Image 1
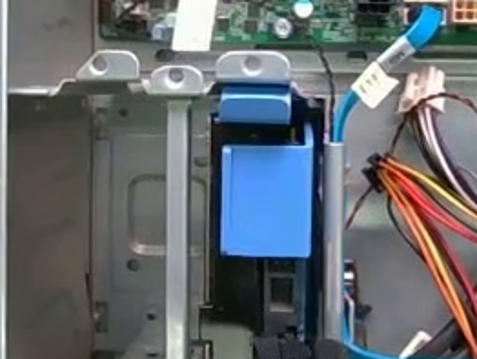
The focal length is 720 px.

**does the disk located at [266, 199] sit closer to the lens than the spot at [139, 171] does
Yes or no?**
Yes

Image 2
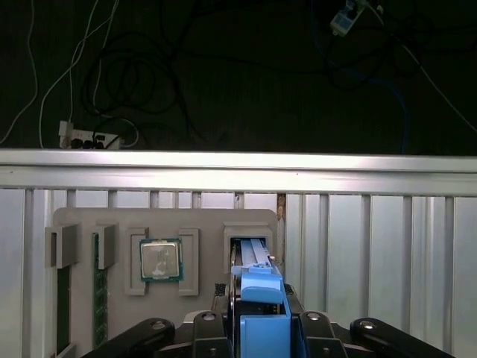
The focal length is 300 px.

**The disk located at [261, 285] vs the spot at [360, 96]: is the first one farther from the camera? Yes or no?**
No

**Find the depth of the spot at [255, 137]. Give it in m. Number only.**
1.089

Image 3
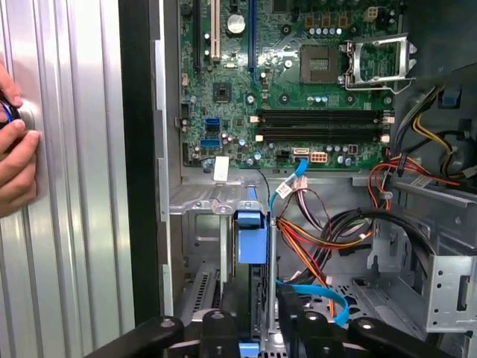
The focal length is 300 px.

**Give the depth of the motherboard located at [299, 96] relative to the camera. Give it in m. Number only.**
0.336

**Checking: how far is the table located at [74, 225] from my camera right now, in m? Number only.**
0.383

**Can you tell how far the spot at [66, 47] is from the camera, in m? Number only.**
0.350

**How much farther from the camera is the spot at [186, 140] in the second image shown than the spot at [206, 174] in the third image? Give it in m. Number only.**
0.735

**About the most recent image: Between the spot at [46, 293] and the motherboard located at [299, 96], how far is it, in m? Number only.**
0.419

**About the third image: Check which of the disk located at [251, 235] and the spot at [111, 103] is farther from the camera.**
spot at [111, 103]

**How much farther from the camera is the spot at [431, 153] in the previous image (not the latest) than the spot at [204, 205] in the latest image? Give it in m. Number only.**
0.885

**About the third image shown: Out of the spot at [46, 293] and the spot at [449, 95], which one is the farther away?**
spot at [46, 293]

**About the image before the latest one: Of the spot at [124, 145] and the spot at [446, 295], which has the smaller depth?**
spot at [446, 295]

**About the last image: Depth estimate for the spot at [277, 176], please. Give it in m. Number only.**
0.359

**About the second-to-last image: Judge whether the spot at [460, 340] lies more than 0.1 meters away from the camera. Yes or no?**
Yes

